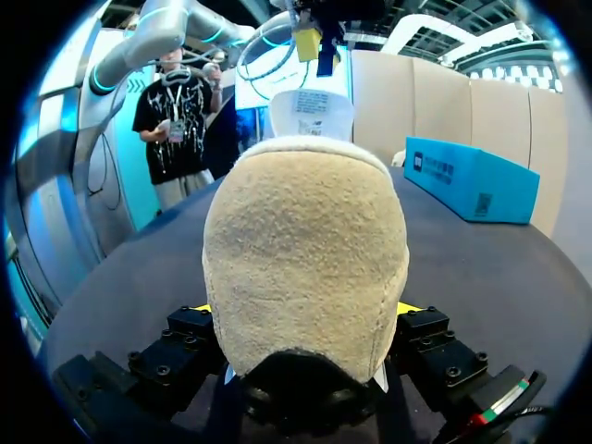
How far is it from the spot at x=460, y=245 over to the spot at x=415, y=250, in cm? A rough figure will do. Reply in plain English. Straight-line distance, the spot at x=460, y=245 to the spot at x=415, y=250: 8 cm.
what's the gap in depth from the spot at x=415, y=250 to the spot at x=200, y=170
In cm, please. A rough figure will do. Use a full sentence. Taking the spot at x=415, y=250 as the reference, the spot at x=200, y=170 is farther away by 76 cm.
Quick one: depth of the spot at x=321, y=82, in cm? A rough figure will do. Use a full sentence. The spot at x=321, y=82 is at a depth of 138 cm.
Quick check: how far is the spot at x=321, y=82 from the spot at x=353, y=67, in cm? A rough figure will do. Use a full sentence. The spot at x=353, y=67 lies at a distance from the spot at x=321, y=82 of about 42 cm.
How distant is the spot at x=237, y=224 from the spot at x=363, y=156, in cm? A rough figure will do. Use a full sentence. The spot at x=237, y=224 lies at a distance from the spot at x=363, y=156 of about 4 cm.
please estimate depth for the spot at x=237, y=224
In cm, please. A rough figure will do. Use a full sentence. The spot at x=237, y=224 has a depth from the camera of 5 cm.
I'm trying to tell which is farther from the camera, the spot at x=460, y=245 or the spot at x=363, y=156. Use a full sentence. Comparing how far the spot at x=460, y=245 and the spot at x=363, y=156 are from the camera, the farther is the spot at x=460, y=245.
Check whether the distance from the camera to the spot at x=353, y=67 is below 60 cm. no
